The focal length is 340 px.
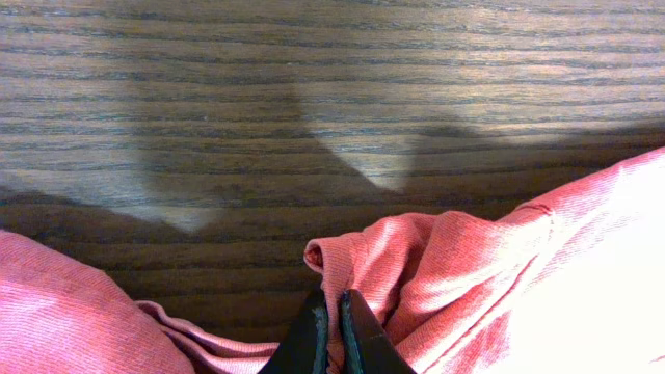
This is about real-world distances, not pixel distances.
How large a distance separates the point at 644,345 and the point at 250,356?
0.548 ft

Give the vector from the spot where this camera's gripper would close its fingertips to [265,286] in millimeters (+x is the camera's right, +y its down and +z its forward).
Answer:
(-24, 2, 26)

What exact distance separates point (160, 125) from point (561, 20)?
142 millimetres

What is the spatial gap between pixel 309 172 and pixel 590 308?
122 millimetres

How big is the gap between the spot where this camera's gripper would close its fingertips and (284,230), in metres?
0.033

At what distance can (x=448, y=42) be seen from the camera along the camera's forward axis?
113 millimetres

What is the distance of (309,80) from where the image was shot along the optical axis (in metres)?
0.106

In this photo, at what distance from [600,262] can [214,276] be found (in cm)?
14.1

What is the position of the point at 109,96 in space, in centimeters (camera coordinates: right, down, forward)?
(-6.4, -2.6, 9.5)

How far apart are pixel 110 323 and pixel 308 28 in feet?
0.325

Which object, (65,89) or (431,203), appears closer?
(65,89)

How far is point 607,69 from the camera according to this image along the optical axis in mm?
130

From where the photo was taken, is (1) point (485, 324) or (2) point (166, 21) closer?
(2) point (166, 21)

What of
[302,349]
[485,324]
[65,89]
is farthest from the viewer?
[485,324]

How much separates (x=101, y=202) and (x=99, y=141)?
18mm

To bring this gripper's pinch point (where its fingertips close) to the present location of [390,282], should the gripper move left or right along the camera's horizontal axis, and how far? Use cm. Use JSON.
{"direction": "right", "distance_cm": 1.8}

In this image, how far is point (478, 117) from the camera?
12.3 centimetres

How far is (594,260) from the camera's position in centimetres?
12.4

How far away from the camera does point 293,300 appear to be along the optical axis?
0.409 feet

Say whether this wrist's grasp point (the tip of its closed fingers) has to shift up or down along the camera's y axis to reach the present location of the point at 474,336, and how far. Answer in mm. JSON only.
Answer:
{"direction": "down", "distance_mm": 18}

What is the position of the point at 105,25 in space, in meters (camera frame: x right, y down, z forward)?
(-0.063, -0.044, 0.091)

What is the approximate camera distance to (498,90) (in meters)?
0.122

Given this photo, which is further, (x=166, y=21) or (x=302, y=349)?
(x=166, y=21)

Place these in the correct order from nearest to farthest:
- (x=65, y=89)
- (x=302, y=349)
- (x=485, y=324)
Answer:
1. (x=302, y=349)
2. (x=65, y=89)
3. (x=485, y=324)

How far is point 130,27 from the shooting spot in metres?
0.092

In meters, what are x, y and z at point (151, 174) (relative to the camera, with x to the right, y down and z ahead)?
(-0.056, -0.004, 0.103)

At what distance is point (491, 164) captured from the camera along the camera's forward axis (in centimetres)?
12.9
